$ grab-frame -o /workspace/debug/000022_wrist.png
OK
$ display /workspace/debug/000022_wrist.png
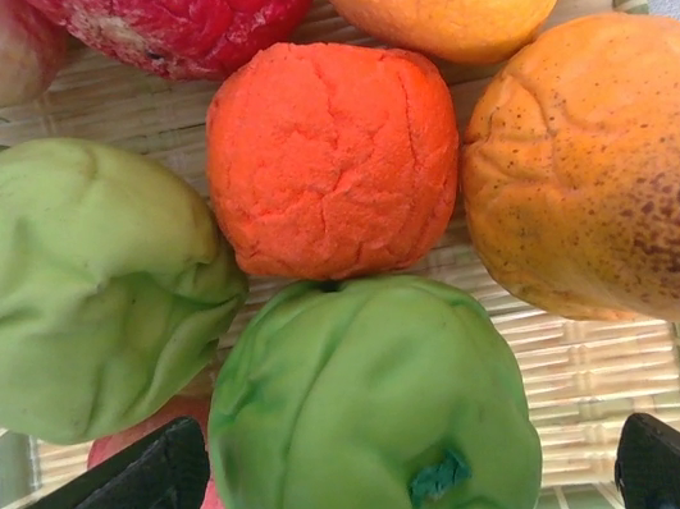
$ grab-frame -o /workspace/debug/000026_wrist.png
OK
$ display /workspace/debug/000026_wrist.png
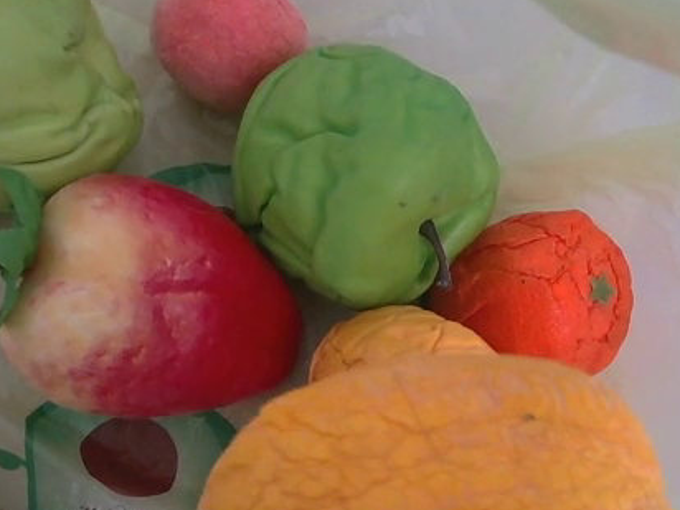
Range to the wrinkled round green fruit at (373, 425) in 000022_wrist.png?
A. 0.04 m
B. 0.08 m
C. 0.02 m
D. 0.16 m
B.

